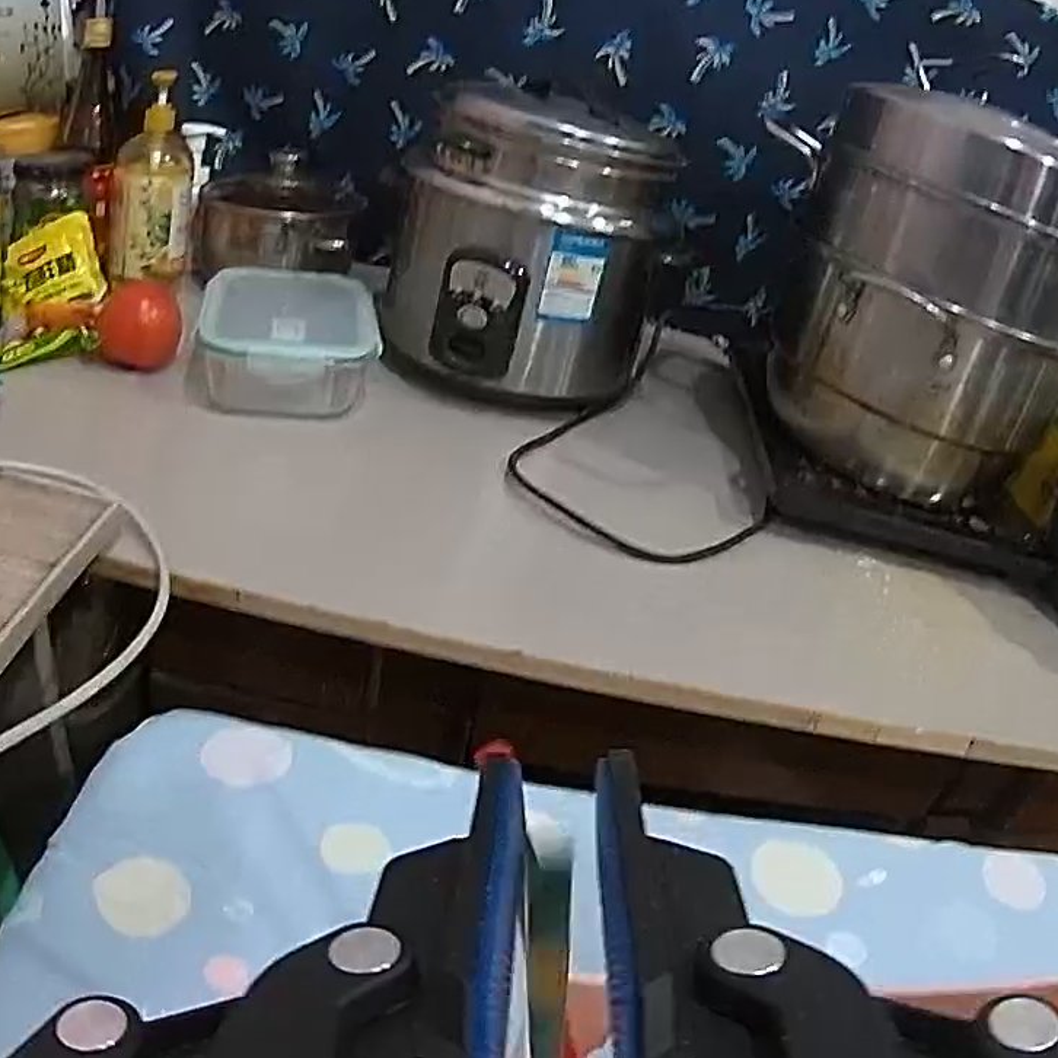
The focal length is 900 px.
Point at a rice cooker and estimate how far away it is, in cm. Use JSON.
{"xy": [529, 270], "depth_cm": 69.7}
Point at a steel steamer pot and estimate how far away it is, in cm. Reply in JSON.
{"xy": [952, 328], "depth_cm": 61.2}
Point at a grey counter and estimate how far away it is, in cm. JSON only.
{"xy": [413, 547], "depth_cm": 57.8}
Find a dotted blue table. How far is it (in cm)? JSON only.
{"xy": [267, 882], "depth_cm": 38.6}
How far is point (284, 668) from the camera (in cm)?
66.0
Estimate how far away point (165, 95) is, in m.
0.737
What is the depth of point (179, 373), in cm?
70.7
